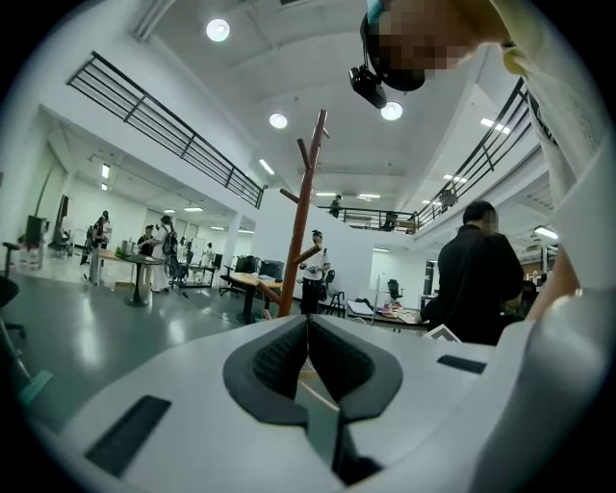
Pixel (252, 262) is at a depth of 385.6cm.
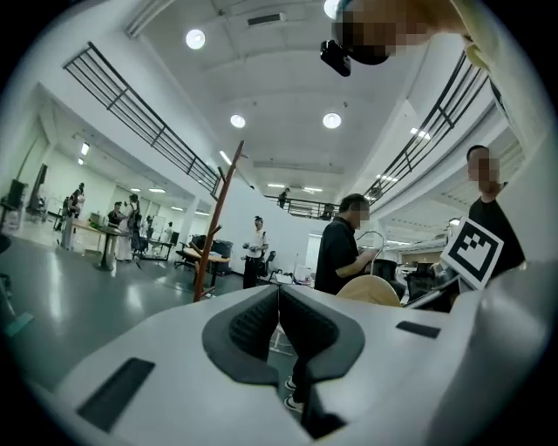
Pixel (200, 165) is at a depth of 472.8cm.
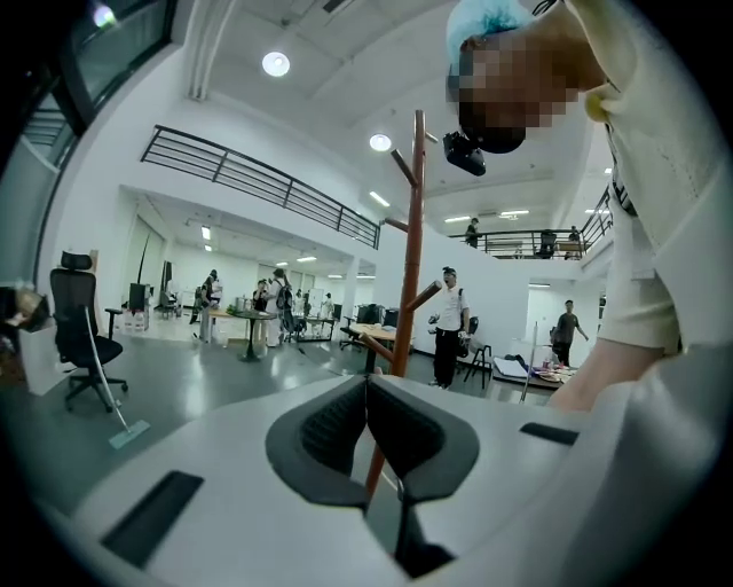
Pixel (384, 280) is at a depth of 527.1cm.
